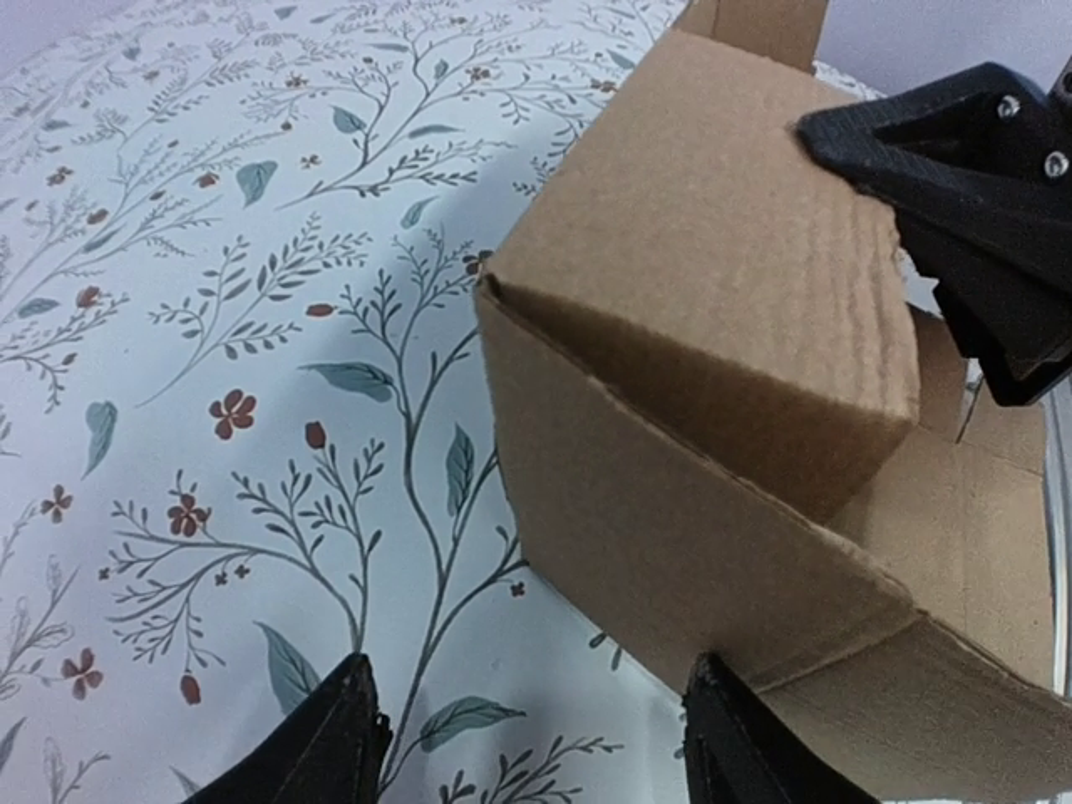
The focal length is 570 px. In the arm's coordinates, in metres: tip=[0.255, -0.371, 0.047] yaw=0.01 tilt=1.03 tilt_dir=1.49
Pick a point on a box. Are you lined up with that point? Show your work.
Box: pixel (694, 293)
Going straight down, the gripper lands at: (505, 701)
Error right in the picture ≈ 0.011 m
Error up in the picture ≈ 0.041 m
Picture right, in the arm's axes = (cos(yaw), sin(yaw)) = (cos(0.01), sin(0.01)) = (1.000, 0.010)
Picture up, in the arm's axes = (-sin(yaw), cos(yaw)) = (-0.010, 1.000)
Move = error right × picture right + error up × picture up = 0.011 × (1.000, 0.010) + 0.041 × (-0.010, 1.000) = (0.011, 0.041) m
Target = tip + move = (0.255, -0.371) + (0.011, 0.041) = (0.266, -0.330) m
Length of the move = √(0.011² + 0.041²) = 0.042 m
Lined up (within 0.02 m)? 0.042 ≥ 0.02, so no
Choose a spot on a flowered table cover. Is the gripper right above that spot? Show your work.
Flowered table cover: pixel (258, 196)
Going straight down, the gripper lands at: (505, 701)
Error right in the picture ≈ -0.112 m
Error up in the picture ≈ 0.183 m
Picture right, in the arm's axes = (cos(yaw), sin(yaw)) = (cos(0.01), sin(0.01)) = (1.000, 0.010)
Picture up, in the arm's axes = (-sin(yaw), cos(yaw)) = (-0.010, 1.000)
Move = error right × picture right + error up × picture up = -0.112 × (1.000, 0.010) + 0.183 × (-0.010, 1.000) = (-0.114, 0.182) m
Target = tip + move = (0.255, -0.371) + (-0.114, 0.182) = (0.141, -0.189) m
Length of the move = √((-0.114)² + 0.182²) = 0.215 m
Lined up (within 0.02 m)? 0.215 ≥ 0.02, so no
